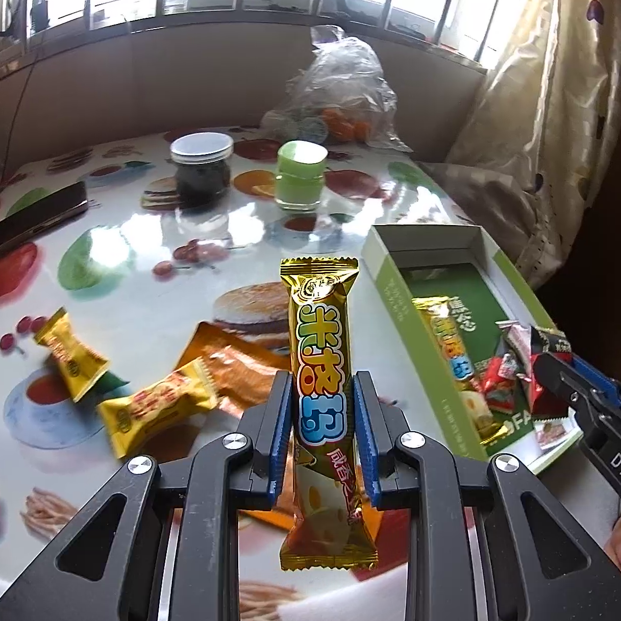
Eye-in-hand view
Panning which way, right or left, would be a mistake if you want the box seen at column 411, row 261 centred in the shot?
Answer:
Left
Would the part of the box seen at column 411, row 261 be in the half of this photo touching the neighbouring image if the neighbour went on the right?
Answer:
Yes
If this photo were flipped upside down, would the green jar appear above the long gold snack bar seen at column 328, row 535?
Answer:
No
